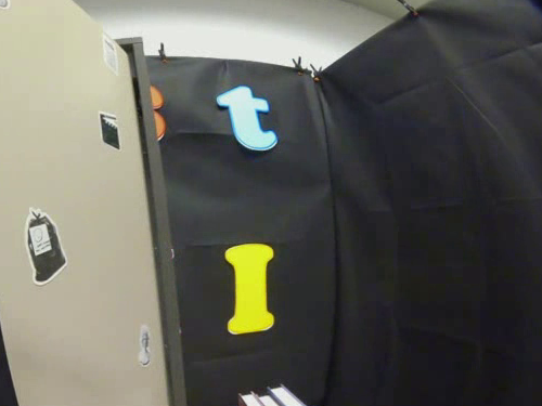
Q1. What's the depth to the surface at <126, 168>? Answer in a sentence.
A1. Looking through the camera, the surface at <126, 168> is about 33.3 cm away.

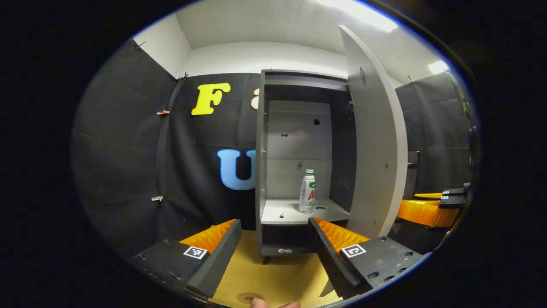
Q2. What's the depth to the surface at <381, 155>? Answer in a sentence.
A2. Looking through the camera, the surface at <381, 155> is about 30.2 cm away.

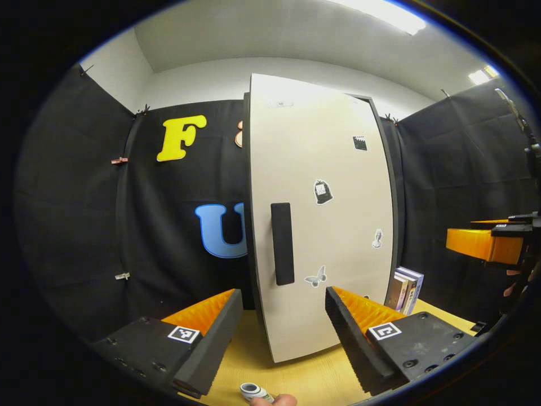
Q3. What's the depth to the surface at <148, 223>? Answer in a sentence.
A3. Looking through the camera, the surface at <148, 223> is about 80.6 cm away.

